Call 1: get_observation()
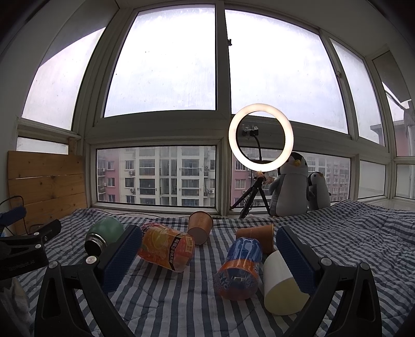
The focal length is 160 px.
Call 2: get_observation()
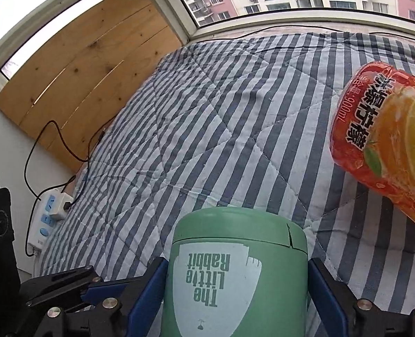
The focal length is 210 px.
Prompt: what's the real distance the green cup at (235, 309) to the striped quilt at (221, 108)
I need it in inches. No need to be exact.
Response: Around 9 in

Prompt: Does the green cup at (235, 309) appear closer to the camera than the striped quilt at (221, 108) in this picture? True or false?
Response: True

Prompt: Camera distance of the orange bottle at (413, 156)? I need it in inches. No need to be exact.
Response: Around 3 in

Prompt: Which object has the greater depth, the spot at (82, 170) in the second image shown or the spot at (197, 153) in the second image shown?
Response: The spot at (82, 170) in the second image shown

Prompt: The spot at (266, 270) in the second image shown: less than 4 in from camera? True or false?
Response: True

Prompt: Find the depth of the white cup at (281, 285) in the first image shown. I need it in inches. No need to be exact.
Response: Around 6 in

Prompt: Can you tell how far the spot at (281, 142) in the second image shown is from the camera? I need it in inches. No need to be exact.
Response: Around 8 in

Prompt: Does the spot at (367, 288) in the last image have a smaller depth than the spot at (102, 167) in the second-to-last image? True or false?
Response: True

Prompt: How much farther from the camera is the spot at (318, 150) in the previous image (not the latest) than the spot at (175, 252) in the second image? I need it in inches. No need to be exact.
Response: 24 in

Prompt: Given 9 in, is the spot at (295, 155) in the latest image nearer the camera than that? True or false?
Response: True

